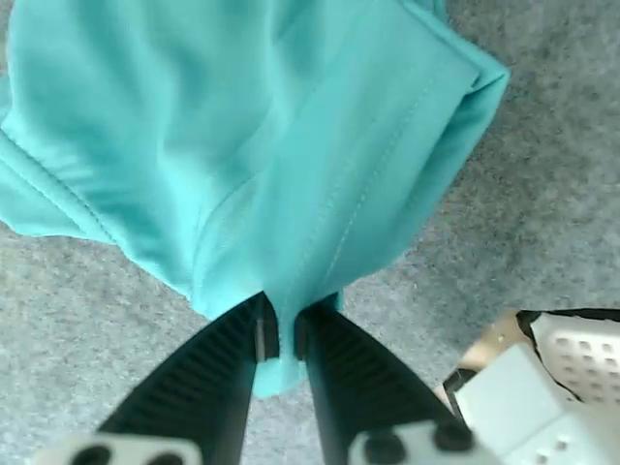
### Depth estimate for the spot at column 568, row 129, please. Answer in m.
0.188 m from the camera.

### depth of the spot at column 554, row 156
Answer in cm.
Approximately 19.3 cm.

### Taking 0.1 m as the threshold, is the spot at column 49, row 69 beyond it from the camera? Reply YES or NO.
YES.

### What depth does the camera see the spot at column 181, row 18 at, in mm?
Roughly 170 mm from the viewpoint.

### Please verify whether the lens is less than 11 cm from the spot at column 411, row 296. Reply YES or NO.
NO.

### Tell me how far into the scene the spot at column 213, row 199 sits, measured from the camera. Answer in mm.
About 191 mm.

